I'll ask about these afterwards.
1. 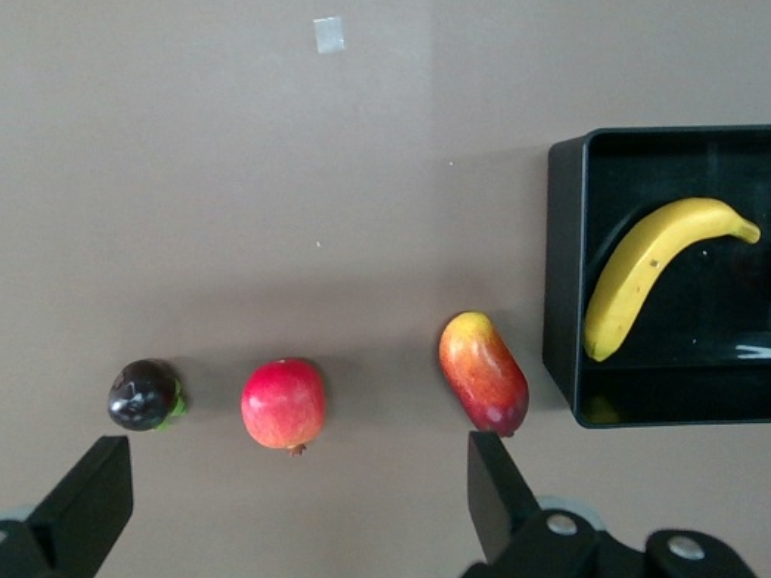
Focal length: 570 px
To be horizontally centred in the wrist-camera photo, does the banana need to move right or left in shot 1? left
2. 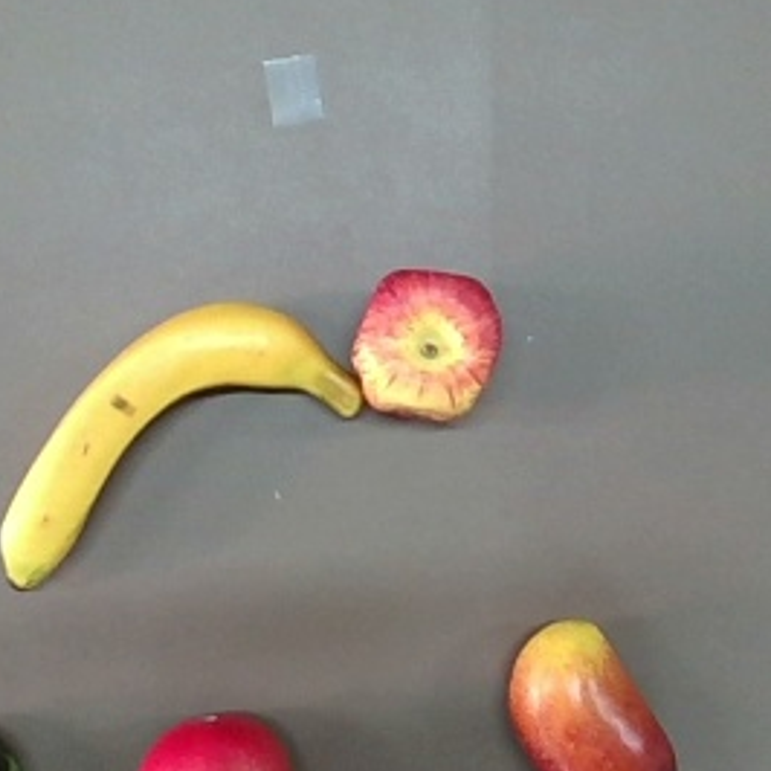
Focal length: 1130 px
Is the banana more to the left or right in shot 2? left
